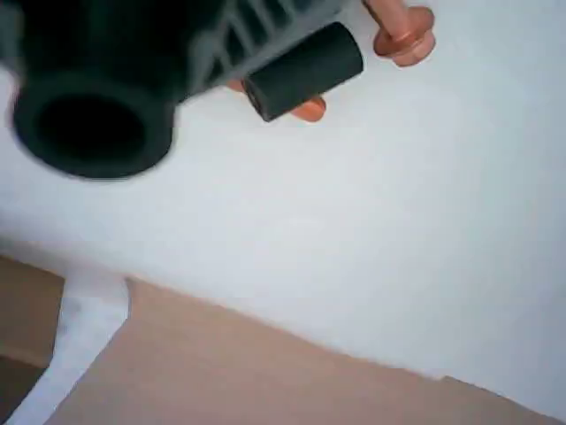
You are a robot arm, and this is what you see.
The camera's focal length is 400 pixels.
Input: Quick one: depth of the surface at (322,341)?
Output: 245 millimetres
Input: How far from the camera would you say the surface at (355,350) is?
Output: 241 millimetres
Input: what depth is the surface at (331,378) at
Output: 230 millimetres
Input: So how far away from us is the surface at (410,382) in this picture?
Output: 227 millimetres
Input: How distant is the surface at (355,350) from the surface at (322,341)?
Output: 20 millimetres
